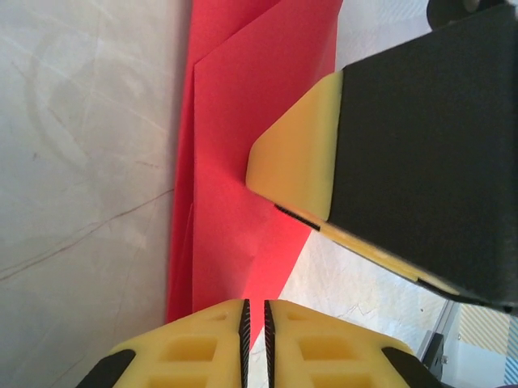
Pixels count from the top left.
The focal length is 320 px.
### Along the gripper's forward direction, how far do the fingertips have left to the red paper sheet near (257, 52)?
4.7 centimetres

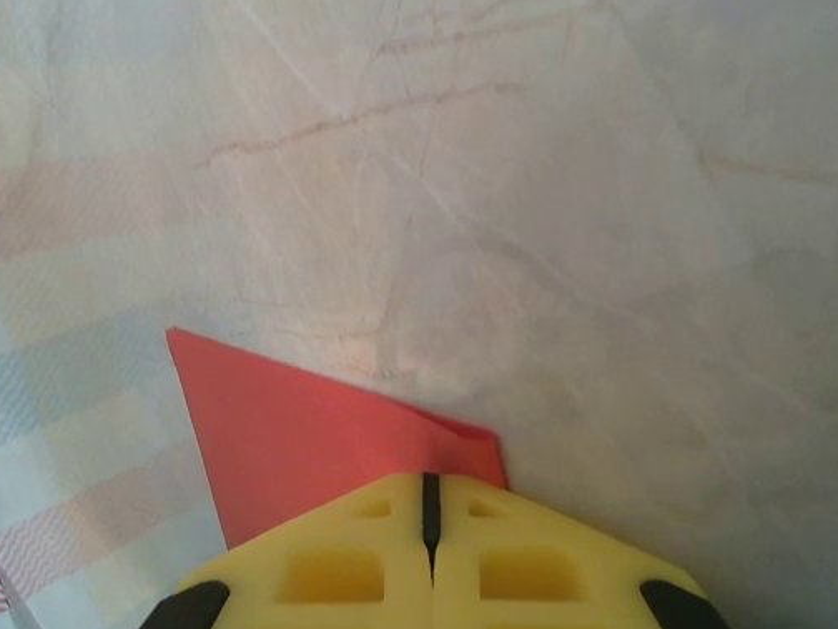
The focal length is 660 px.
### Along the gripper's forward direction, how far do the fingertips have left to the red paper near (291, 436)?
2.7 centimetres

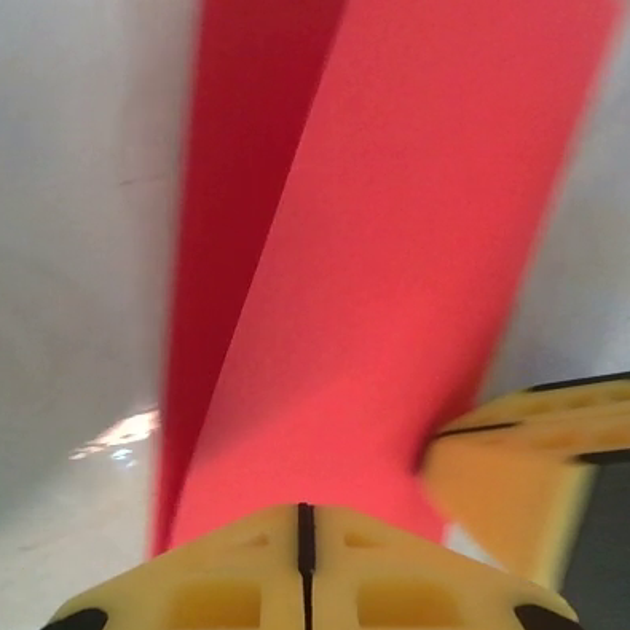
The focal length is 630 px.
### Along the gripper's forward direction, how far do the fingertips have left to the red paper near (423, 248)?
5.9 centimetres

